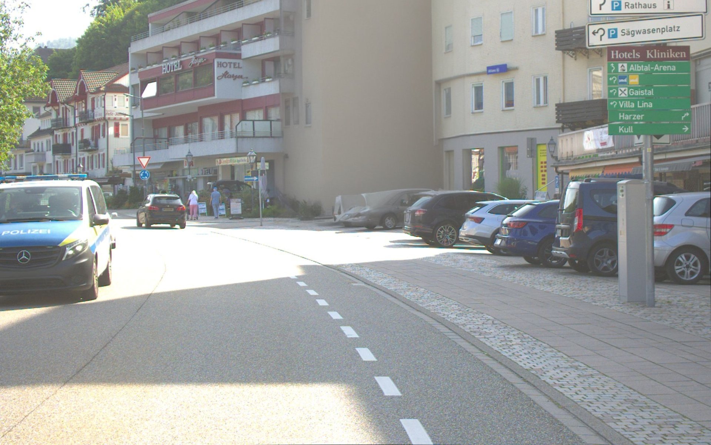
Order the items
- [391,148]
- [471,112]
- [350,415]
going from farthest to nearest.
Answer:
[391,148], [471,112], [350,415]

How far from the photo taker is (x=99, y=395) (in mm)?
9824

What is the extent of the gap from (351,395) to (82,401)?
2070 mm

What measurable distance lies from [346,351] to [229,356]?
125 cm

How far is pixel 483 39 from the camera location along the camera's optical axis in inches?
2801

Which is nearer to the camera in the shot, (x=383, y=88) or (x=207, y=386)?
(x=207, y=386)

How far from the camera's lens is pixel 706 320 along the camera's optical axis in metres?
15.3

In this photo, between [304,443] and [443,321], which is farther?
[443,321]

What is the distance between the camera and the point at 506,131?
69529 mm

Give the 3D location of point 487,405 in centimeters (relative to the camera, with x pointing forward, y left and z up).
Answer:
(952, -101, -139)

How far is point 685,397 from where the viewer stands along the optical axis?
9.84 metres

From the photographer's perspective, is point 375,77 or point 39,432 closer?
point 39,432

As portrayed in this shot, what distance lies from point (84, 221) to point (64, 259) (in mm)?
902

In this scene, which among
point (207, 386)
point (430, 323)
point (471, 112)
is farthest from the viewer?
point (471, 112)

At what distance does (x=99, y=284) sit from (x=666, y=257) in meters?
9.23

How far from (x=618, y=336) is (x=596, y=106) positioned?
4949 cm

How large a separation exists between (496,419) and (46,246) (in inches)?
452

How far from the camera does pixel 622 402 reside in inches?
384

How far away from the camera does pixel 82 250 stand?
62.4 ft

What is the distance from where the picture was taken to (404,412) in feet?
29.7

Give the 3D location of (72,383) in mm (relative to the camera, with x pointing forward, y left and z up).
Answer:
(10379, 2298, -1340)

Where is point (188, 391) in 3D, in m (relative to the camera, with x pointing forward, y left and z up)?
(10.16, 1.32, -1.38)

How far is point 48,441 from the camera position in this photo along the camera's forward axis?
26.2ft
